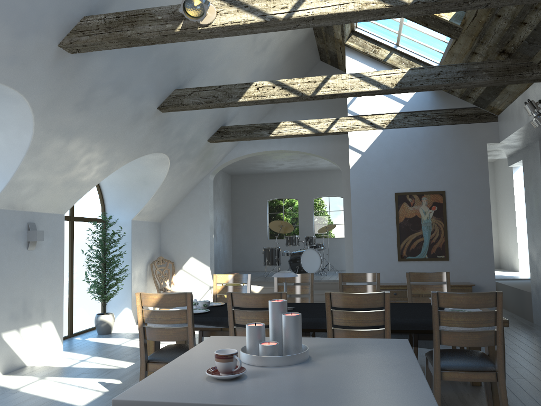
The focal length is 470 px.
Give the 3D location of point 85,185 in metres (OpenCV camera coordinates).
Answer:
(-2.42, -0.22, 6.13)

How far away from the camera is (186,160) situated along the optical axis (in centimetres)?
789

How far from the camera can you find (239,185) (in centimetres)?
1439

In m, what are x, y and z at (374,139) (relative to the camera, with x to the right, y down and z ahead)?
(1.63, -0.99, 7.34)

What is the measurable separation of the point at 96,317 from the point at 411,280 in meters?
4.83

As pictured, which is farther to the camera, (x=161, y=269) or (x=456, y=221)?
(x=161, y=269)

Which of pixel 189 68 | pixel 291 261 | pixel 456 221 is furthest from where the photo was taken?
pixel 291 261

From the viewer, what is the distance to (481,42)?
17.3 feet

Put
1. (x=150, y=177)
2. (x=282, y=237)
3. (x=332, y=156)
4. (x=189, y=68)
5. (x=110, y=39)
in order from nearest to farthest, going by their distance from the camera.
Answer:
(x=110, y=39) → (x=189, y=68) → (x=150, y=177) → (x=332, y=156) → (x=282, y=237)

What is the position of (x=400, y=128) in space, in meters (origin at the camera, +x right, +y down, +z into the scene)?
(2.02, -1.15, 7.27)

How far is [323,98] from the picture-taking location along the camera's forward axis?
5708mm

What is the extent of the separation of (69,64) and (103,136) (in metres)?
1.37

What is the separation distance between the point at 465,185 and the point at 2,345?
6.42 metres

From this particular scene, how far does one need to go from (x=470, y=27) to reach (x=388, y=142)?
2.41 meters

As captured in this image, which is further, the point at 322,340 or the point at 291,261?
the point at 291,261

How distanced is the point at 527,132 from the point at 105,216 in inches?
249

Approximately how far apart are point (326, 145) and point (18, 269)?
5497 millimetres

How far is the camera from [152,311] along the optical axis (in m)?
3.66

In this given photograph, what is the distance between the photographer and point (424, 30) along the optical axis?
636cm

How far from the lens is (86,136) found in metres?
5.32

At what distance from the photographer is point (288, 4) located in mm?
3643

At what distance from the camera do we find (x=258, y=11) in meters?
3.69

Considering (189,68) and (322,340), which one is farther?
(189,68)
